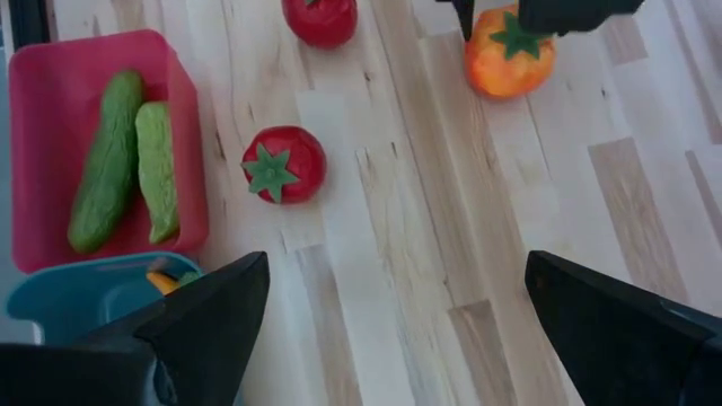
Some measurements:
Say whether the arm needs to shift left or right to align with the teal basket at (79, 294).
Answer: Left
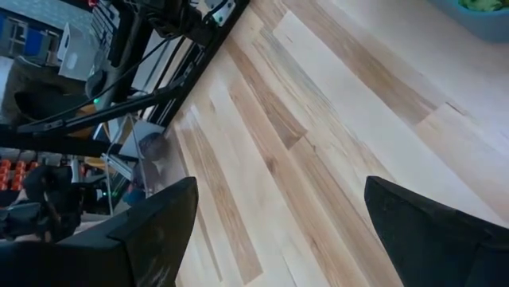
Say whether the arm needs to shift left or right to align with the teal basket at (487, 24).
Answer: Right
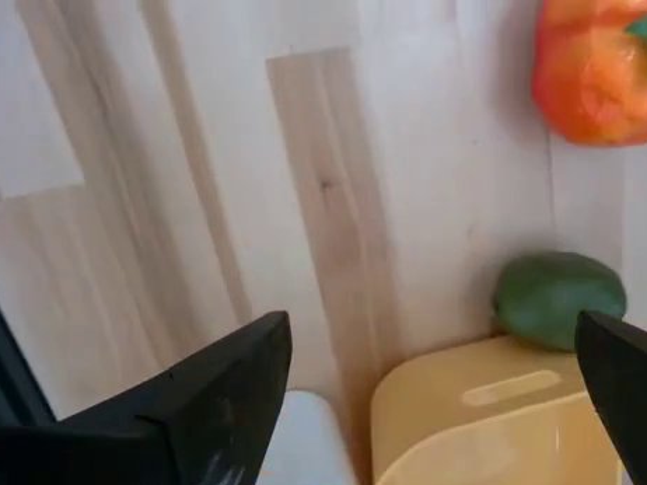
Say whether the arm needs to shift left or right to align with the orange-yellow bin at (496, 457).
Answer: Right
